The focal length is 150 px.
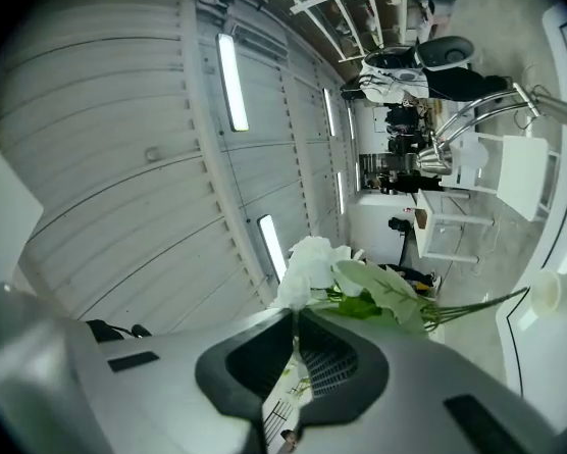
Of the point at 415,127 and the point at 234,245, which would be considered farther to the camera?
the point at 415,127

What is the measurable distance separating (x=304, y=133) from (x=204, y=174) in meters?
2.33

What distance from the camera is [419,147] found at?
2.51 meters

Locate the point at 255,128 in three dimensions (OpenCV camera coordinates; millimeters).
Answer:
(-431, -1447, 2057)

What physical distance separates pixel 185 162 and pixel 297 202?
84.44 inches

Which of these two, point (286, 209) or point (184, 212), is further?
point (286, 209)

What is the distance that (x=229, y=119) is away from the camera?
1353 millimetres

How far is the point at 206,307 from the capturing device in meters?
1.63

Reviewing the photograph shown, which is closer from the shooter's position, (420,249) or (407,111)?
(420,249)

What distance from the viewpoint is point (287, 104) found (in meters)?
2.53

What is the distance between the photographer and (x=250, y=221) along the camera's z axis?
2162 millimetres

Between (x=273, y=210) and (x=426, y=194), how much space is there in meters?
2.26

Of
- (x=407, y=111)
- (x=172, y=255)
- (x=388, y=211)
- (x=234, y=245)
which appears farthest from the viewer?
(x=388, y=211)

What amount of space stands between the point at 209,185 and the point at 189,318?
150.9 cm

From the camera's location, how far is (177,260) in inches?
54.73

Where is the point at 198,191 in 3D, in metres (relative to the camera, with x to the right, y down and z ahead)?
(-0.904, -0.381, 1.532)

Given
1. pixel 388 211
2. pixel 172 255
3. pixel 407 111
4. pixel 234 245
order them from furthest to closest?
pixel 388 211
pixel 407 111
pixel 234 245
pixel 172 255

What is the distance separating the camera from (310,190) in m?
3.35

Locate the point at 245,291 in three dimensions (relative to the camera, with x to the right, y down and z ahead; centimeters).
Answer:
(-57.2, 93.3, 212.9)

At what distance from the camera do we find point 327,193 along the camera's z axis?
169.91 inches

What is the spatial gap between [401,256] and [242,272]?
5.99 metres

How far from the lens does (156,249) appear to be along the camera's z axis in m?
1.22

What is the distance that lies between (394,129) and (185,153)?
4.84m
